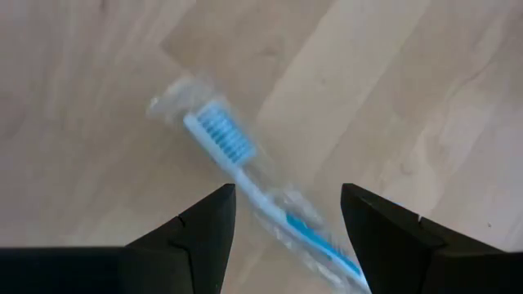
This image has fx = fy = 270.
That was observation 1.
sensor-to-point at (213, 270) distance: 7.4 centimetres
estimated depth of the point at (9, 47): 8.7 centimetres
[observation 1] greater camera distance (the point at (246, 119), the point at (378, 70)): The point at (378, 70)
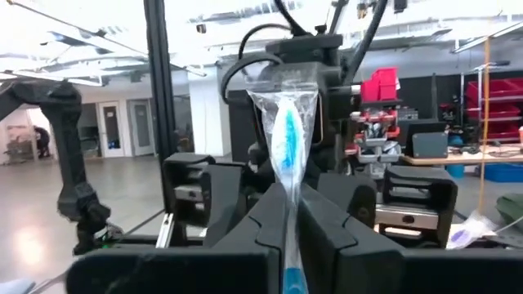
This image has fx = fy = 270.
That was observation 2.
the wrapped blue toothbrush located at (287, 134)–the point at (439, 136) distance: 226.9 centimetres
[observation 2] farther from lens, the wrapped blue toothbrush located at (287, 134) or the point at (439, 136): The point at (439, 136)
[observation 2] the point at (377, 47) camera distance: 467.4 centimetres
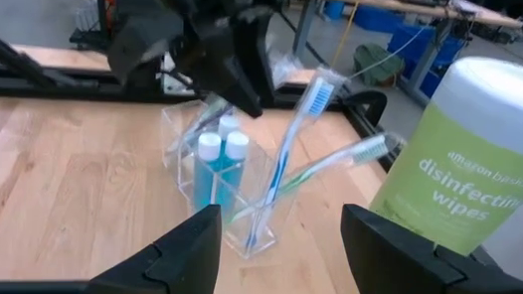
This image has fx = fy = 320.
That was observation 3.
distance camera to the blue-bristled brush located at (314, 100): 24.7 centimetres
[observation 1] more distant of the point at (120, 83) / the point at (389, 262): The point at (120, 83)
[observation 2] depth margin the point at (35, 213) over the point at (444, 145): 135.8 centimetres
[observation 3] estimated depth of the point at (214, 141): 31.5 centimetres
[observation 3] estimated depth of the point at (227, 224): 34.2 centimetres
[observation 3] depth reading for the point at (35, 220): 31.1 centimetres
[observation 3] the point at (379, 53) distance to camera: 300.6 centimetres
